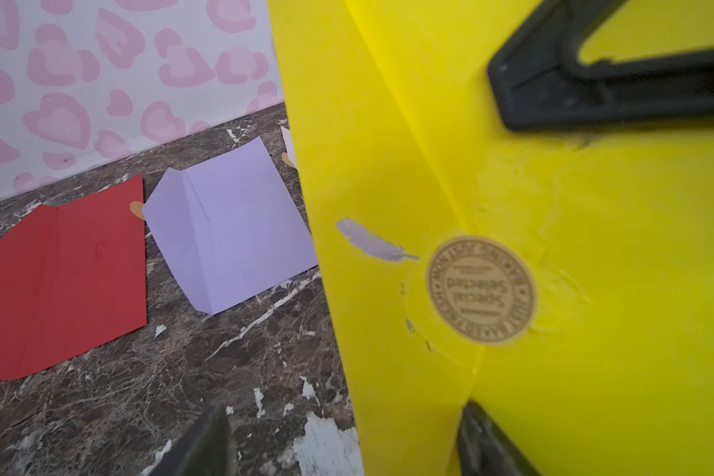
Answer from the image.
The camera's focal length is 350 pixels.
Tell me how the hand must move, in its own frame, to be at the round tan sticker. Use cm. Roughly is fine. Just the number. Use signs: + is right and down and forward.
(3, -4, 1)

